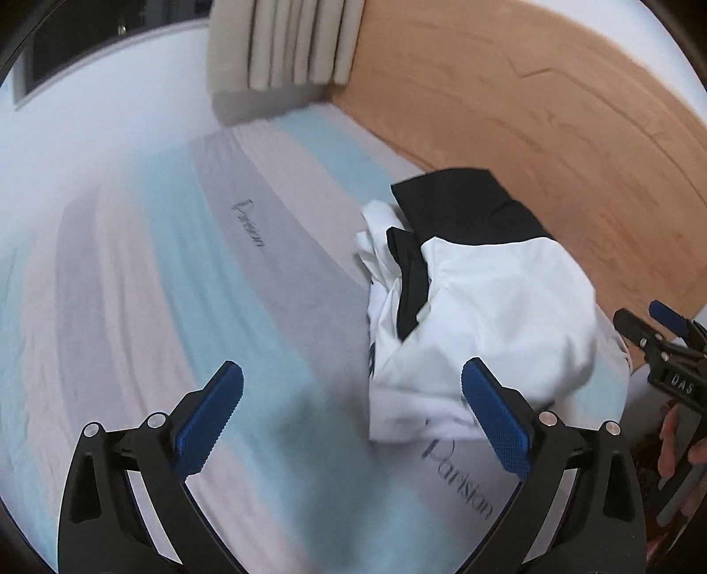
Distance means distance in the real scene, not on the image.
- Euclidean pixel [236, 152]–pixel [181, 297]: 0.464 m
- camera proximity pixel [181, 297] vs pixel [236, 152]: pixel [181, 297]
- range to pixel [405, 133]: 0.687 m
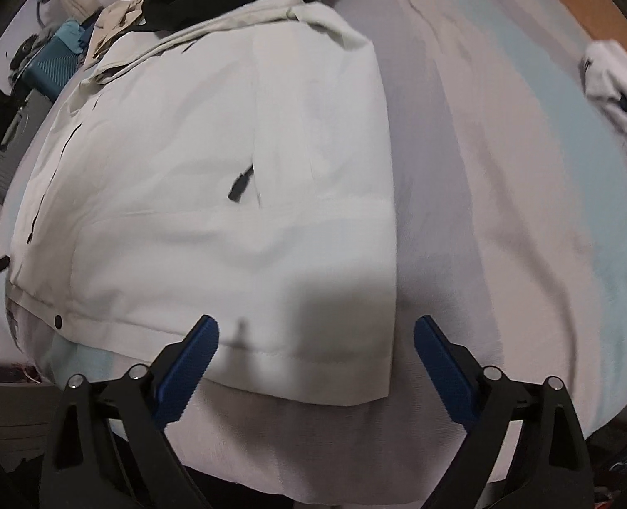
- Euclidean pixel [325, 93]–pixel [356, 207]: 0.106 m
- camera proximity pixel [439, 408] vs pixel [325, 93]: pixel [439, 408]
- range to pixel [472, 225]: 0.141 m
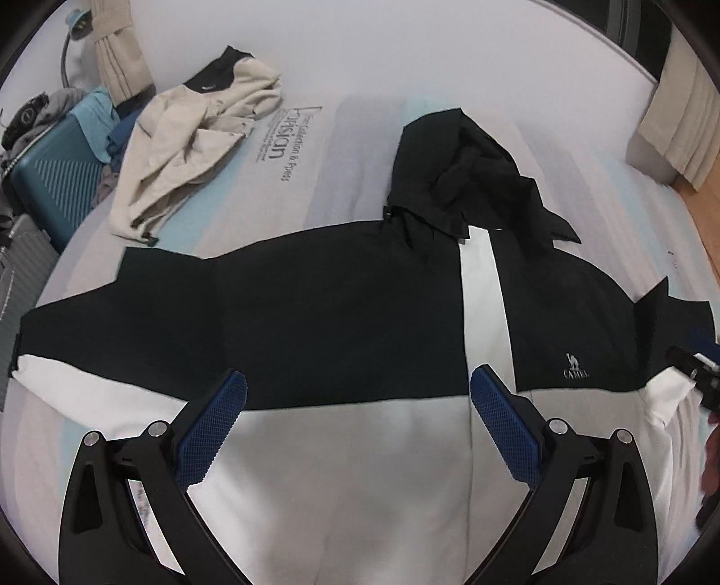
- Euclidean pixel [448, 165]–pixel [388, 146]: 0.129 m
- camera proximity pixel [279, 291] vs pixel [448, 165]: pixel [279, 291]
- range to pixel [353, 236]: 0.306 m
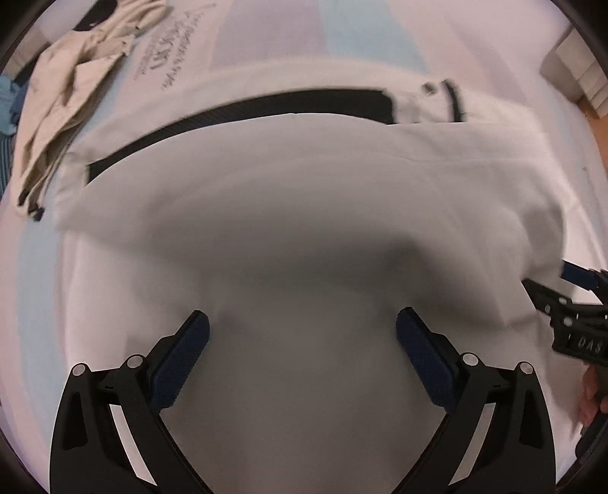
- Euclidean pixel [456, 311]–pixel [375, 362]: 0.069 m
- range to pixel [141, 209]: 0.140 m
